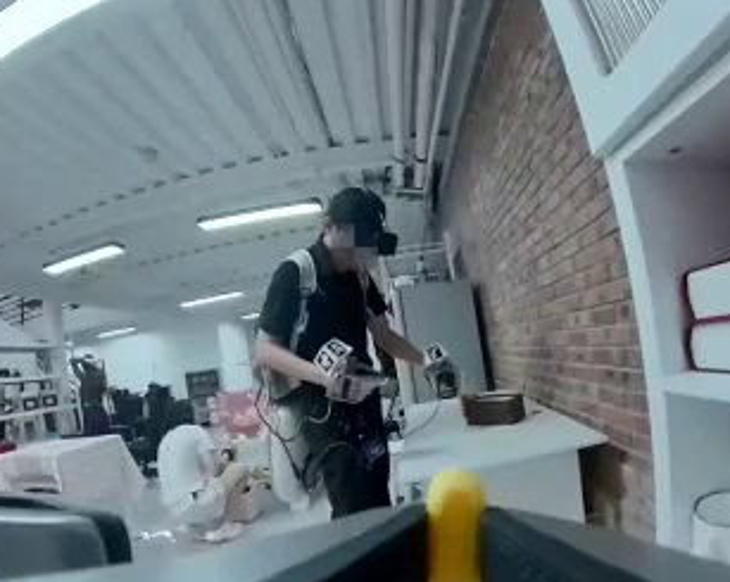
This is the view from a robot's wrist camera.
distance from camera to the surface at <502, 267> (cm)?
179.4 centimeters.
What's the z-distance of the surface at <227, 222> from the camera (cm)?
348.9 centimeters.
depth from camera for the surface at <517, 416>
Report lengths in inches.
47.2 inches.
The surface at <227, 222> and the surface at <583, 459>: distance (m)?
3.460 meters.
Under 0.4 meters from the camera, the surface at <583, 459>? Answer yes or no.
No.
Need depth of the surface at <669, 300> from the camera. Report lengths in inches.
10.8 inches.
